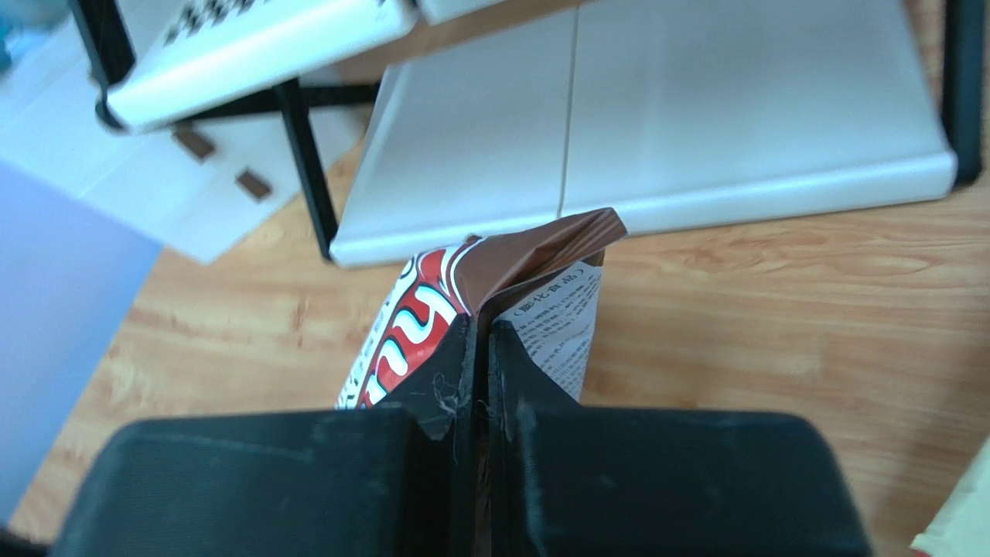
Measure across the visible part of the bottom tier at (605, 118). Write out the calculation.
True size ≈ 45.1 cm
Opposite edges: (368, 145), (927, 82)
Apparent size = sqrt((927 - 368)^2 + (145 - 82)^2) = 563 px
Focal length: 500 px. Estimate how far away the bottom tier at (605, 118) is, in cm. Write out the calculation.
Distance from the camera = focal length * true size / apparent size = 500 * 45.1 / 563 = 40.1 cm
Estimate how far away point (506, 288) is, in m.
0.13
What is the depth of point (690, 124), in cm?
36.0
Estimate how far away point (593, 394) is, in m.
0.33
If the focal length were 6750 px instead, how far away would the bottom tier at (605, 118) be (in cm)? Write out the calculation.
Distance from the camera = focal length * true size / apparent size = 6750 * 45.1 / 563 = 540.7 cm
